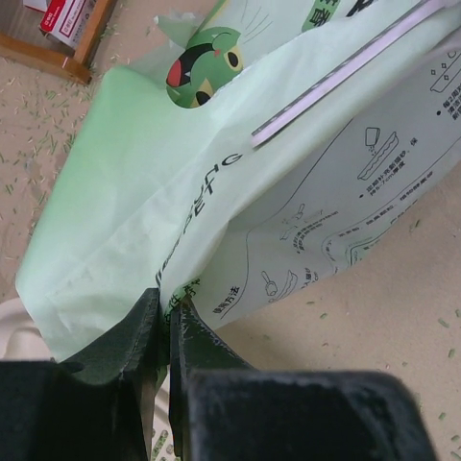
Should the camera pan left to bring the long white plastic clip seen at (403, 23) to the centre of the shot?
No.

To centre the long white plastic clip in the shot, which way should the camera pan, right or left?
Right.

